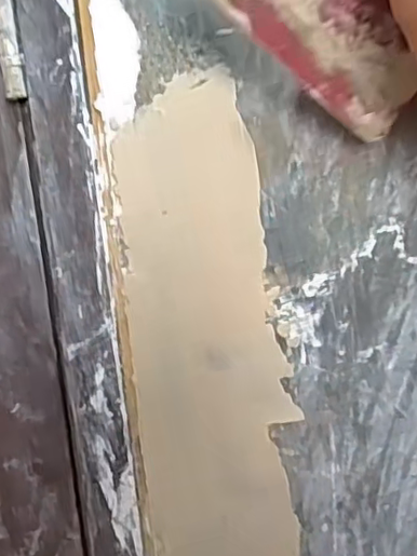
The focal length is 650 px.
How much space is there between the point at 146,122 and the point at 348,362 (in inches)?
6.79

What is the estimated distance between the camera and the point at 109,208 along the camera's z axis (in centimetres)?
36.2

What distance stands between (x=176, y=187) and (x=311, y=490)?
0.630 ft

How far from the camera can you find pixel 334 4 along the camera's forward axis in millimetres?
290

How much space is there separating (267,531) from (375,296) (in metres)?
0.155

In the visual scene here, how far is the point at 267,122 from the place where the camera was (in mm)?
346

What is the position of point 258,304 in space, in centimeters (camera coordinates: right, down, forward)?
(2.8, 1.5, 36.3)

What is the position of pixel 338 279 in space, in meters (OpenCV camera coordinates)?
(0.072, 0.001, 0.356)

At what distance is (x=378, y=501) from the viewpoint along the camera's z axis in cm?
37.5

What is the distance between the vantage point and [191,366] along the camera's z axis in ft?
1.221

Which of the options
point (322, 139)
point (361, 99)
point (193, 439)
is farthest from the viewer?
point (193, 439)

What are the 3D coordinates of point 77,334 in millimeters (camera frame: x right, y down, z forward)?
(-75, 33, 375)

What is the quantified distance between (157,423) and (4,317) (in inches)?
4.28

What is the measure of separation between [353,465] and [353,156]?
17.6cm

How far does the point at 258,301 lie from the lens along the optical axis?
363 mm

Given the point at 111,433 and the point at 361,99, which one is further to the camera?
the point at 111,433

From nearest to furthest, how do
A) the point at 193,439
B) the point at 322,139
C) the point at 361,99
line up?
the point at 361,99, the point at 322,139, the point at 193,439

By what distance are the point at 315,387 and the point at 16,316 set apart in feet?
0.586

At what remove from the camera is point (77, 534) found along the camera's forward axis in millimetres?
404

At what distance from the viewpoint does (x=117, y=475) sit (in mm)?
388

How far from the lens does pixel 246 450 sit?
1.234ft

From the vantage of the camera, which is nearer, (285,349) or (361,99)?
(361,99)

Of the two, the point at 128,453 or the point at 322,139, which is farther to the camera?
the point at 128,453
